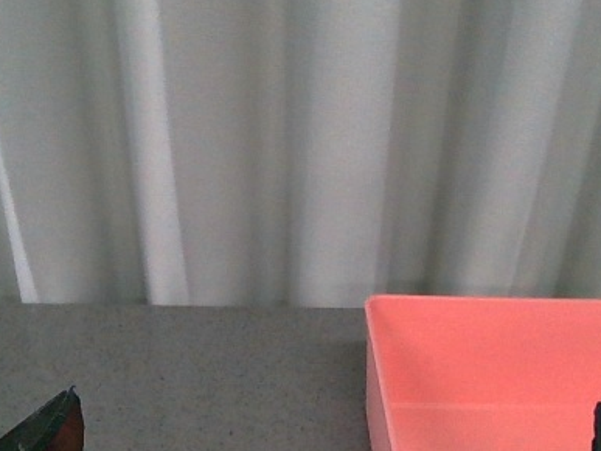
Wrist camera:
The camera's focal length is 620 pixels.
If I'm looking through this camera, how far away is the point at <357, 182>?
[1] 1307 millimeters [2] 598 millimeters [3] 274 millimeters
[2] 598 millimeters
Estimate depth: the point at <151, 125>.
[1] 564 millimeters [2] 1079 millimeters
[1] 564 millimeters
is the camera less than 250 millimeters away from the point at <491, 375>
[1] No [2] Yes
[1] No
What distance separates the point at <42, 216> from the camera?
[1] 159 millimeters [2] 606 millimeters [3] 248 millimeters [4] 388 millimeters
[2] 606 millimeters
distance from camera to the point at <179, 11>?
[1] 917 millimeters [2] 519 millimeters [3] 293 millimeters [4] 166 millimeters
[2] 519 millimeters
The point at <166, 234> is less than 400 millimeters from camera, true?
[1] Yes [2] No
[2] No
